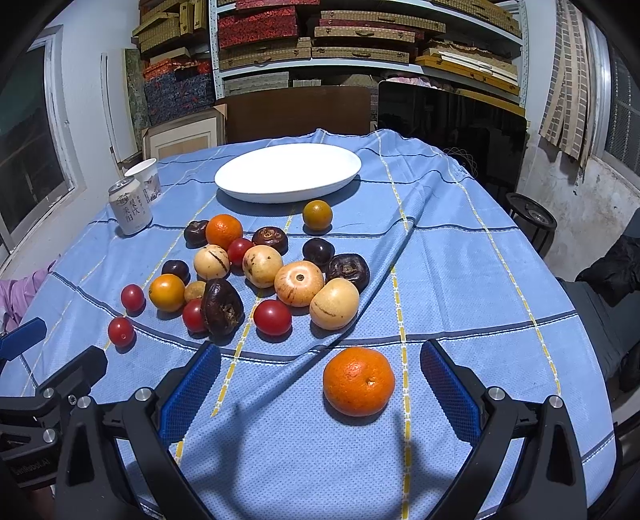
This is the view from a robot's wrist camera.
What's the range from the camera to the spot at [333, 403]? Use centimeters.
Approx. 14.1 cm.

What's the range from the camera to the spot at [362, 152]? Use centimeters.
Approx. 50.5 cm.

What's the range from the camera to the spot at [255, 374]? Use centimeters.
Approx. 17.6 cm.

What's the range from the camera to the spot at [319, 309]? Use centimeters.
Approx. 18.2 cm.

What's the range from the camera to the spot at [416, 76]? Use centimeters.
Approx. 100.3 cm.

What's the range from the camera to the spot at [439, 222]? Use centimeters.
Approx. 31.3 cm.

